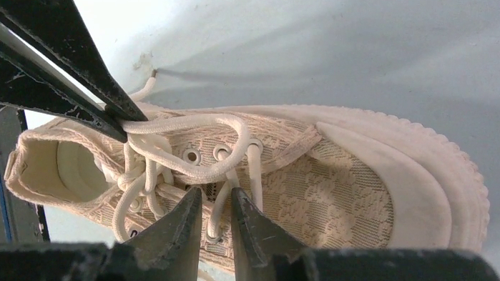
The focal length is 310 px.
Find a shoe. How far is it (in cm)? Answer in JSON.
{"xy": [362, 181], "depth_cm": 12.5}
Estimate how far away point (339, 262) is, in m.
0.033
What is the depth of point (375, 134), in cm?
12.2
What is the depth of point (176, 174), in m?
0.155
